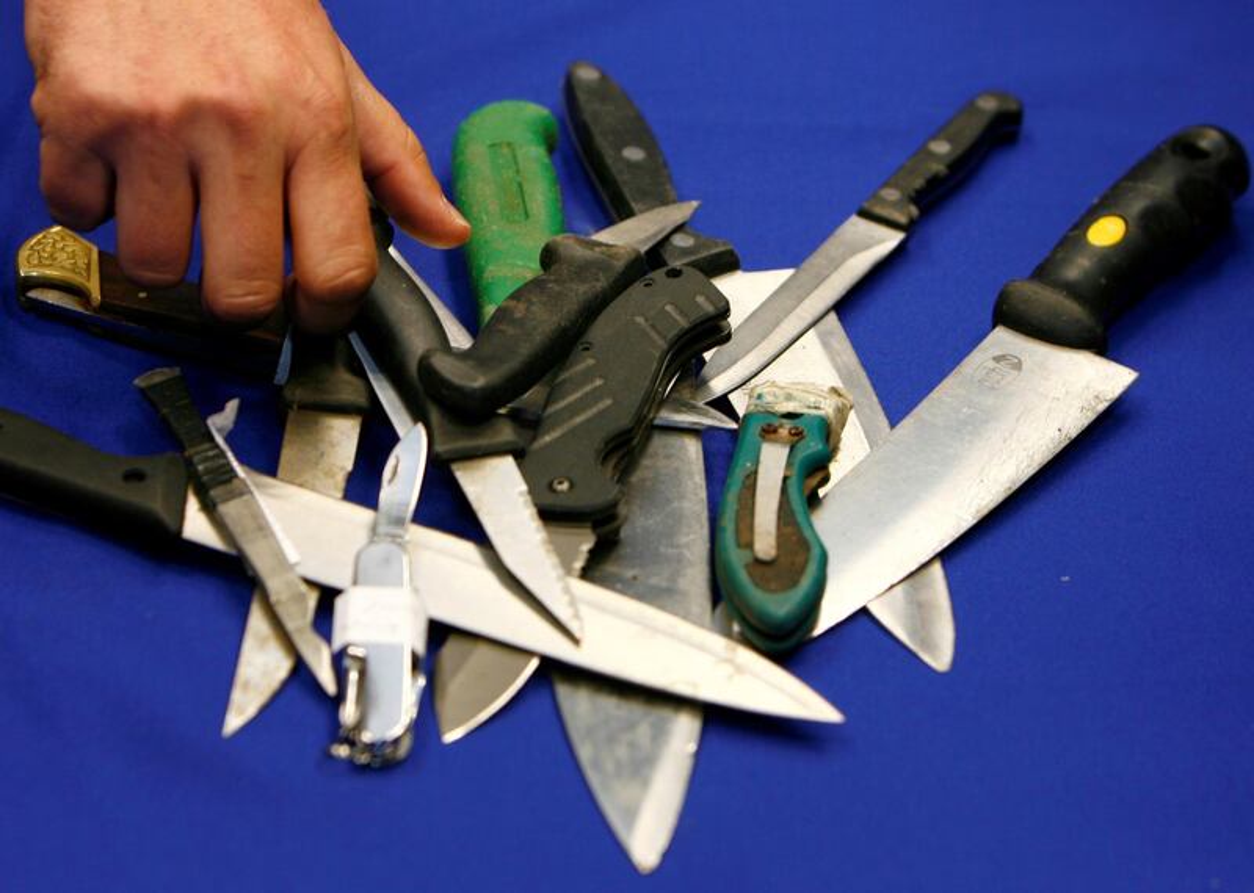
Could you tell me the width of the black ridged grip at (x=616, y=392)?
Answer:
3.9cm
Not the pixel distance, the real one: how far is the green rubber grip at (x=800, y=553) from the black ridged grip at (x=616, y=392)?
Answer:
10.0cm
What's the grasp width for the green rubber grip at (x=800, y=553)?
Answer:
3.8cm
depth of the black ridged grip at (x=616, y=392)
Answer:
78.9cm
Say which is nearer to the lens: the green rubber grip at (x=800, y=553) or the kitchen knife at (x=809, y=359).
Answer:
the green rubber grip
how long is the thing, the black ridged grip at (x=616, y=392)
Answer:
10.9cm
